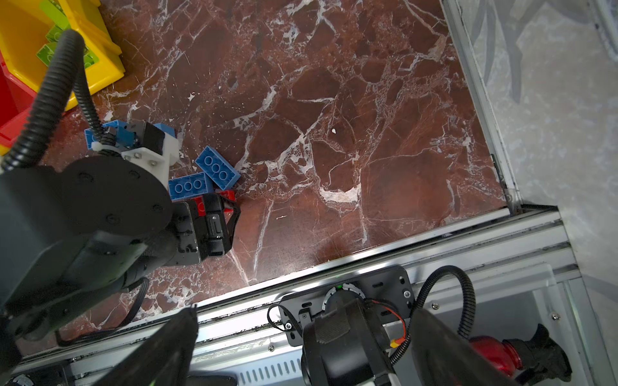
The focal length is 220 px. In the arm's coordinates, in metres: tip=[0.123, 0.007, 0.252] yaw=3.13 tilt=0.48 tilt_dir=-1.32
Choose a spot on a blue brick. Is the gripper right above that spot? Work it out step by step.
Blue brick: at (215, 166)
Where the gripper would land: (319, 227)
Error right in the image ≈ -0.160 m
Error up in the image ≈ 0.089 m
Image right, in the arm's axes = (cos(yaw), sin(yaw)) = (cos(3.13), sin(3.13)) = (-1.000, 0.012)
Image up, in the arm's axes = (-sin(yaw), cos(yaw)) = (-0.012, -1.000)
Move = error right × image right + error up × image up = -0.160 × (-1.000, 0.012) + 0.089 × (-0.012, -1.000) = (0.159, -0.091) m
Goal = tip + move = (0.123, 0.007) + (0.159, -0.091) = (0.282, -0.084) m
Distance to move = √(0.159² + (-0.091)²) = 0.183 m
Lined up (within 0.02 m)? 0.183 ≥ 0.02, so no
